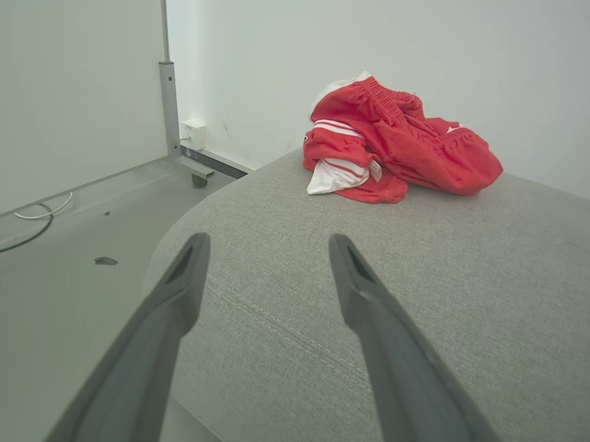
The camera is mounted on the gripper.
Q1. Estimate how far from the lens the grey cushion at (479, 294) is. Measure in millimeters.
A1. Its depth is about 266 mm.

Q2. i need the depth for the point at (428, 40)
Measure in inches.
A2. Roughly 26.9 in from the viewpoint.

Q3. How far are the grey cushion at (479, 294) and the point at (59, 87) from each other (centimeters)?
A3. I'd say 92.9 cm.

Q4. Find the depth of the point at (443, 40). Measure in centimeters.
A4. Maybe 67.1 cm.

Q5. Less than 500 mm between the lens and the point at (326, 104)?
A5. yes

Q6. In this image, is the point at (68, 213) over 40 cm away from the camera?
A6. yes

